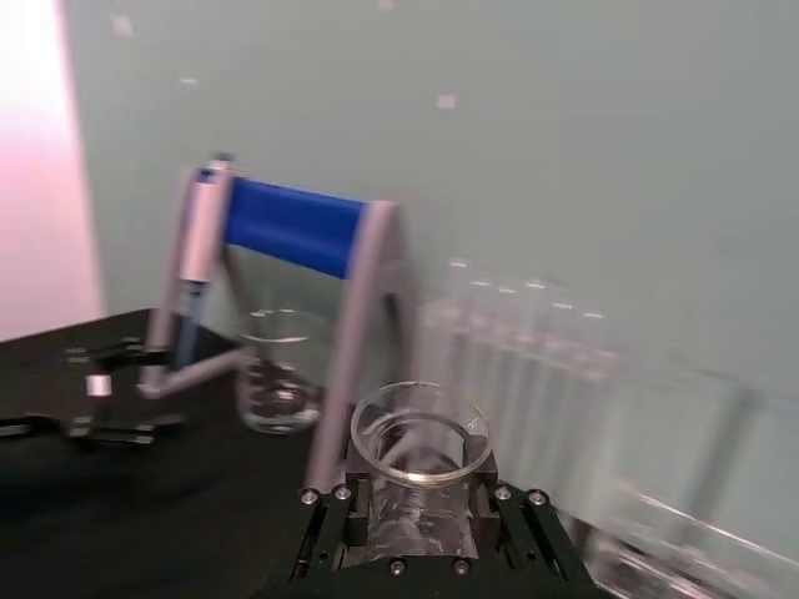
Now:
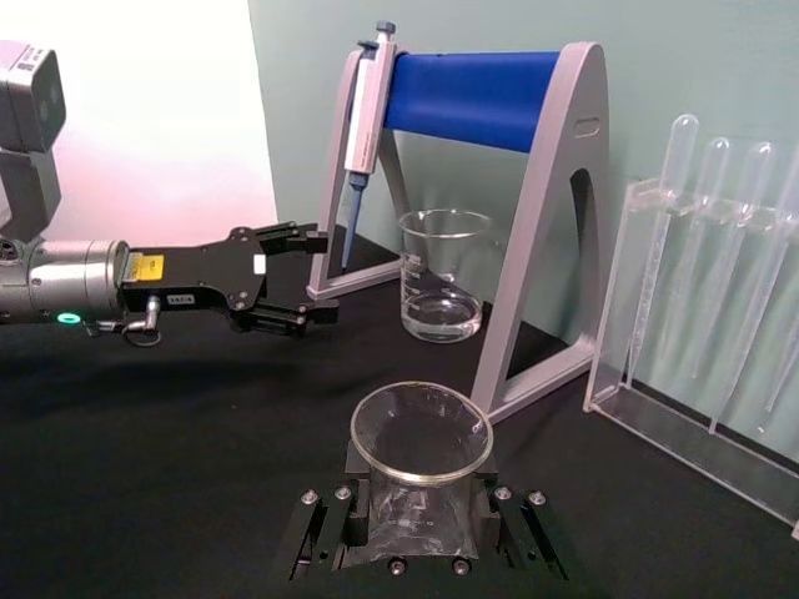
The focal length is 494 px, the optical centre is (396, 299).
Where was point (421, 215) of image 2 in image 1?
[257, 315]
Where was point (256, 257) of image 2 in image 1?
[94, 378]
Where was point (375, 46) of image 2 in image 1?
[212, 172]
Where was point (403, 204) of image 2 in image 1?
[240, 301]
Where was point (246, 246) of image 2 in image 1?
[81, 364]
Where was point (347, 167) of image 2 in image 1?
[183, 276]
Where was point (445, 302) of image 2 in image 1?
[282, 394]
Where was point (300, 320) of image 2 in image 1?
[147, 439]
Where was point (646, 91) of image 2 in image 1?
[434, 229]
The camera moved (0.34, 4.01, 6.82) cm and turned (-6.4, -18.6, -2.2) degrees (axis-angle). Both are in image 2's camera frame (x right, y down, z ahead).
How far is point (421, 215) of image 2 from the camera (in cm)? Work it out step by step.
Match in image 1: (257, 315)
Lens distortion: small
With the camera's turn undone = (257, 315) rotated by (6.4, 18.6, 2.2) degrees = (421, 258)
Shift in y = 258 − 215 = 43 px
Pixels from centre = 258 − 299 = -41 px
Depth = (focal length × move down − pixels from centre × move ahead) / shift = (494 × 4.01 − (-41) × 6.82) / 43 = (1980.94 − (-279.62)) / 43 = 2260.56 / 43 = 52.6 cm
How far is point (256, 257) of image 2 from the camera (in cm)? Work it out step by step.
Match in image 1: (94, 378)
Lens distortion: small
With the camera's turn undone = (94, 378) rotated by (6.4, 18.6, 2.2) degrees = (284, 308)
Shift in y = 308 − 257 = 51 px
Pixels from centre = 308 − 299 = 9 px
Depth = (focal length × move down − pixels from centre × move ahead) / shift = (494 × 4.01 − 9 × 6.82) / 51 = (1980.94 − 61.38) / 51 = 1919.56 / 51 = 37.6 cm
